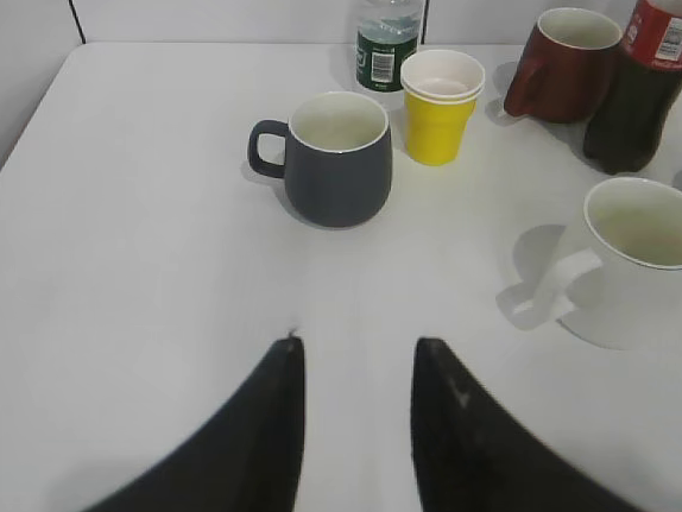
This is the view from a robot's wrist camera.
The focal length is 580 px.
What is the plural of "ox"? Oxen.
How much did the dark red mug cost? Can't tell from the photo.
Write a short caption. A gripper reaches over a white table set with mugs, a cup and bottles.
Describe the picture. A white table holds several mugs, a yellow and white cup and two bottles, with dark gripper fingers reaching in from the bottom.
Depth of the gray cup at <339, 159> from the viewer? Around 0.420 meters
